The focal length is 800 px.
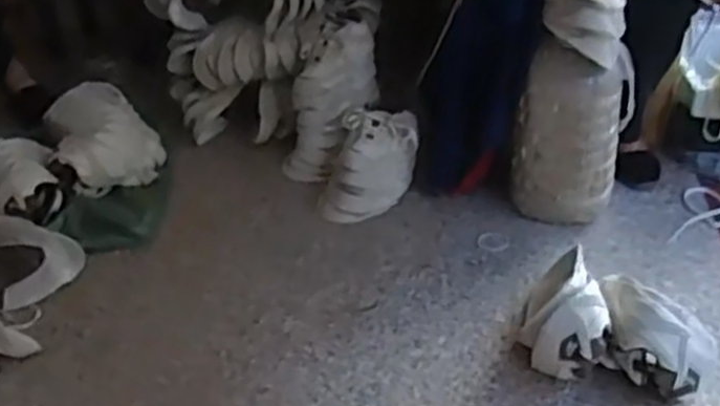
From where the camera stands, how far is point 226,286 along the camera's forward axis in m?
1.332

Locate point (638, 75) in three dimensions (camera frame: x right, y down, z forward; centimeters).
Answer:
(50.8, -23.4, 148.2)

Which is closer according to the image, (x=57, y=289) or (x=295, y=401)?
(x=295, y=401)

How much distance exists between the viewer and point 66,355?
1.225m

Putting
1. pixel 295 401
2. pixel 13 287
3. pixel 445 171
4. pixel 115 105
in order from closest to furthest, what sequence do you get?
pixel 295 401, pixel 13 287, pixel 445 171, pixel 115 105

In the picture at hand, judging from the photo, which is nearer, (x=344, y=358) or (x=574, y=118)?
(x=344, y=358)

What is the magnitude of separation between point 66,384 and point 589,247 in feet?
2.942

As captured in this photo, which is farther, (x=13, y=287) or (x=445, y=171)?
(x=445, y=171)

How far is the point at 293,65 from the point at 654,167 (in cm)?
77.5

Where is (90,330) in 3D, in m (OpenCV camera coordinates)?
(-0.433, 0.205, 1.278)

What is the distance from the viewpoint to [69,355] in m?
1.225

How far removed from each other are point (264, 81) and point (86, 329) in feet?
2.397

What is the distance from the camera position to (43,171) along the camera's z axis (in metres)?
1.502

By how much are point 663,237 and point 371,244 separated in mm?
519

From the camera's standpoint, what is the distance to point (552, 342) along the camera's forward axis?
3.644 ft

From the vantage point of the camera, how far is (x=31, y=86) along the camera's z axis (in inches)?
76.79

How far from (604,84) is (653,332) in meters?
0.466

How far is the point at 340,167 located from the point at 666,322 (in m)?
0.736

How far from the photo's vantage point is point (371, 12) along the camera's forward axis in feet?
6.236

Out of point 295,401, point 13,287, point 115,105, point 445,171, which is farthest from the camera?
point 115,105

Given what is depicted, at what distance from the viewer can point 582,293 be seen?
1129 millimetres

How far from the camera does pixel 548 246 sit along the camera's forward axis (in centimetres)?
143.6

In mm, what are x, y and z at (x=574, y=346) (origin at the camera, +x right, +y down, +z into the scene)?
(288, 193, 1096)
